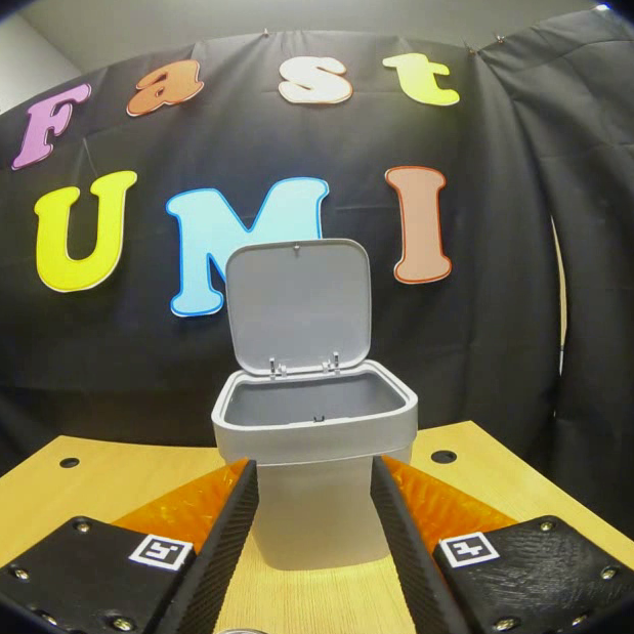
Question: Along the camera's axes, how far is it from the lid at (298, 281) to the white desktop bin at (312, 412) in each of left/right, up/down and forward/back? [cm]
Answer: Right: 1.9 cm, down: 20.9 cm, forward: 3.7 cm.

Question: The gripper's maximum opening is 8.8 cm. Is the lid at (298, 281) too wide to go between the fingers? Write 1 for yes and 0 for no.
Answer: 1

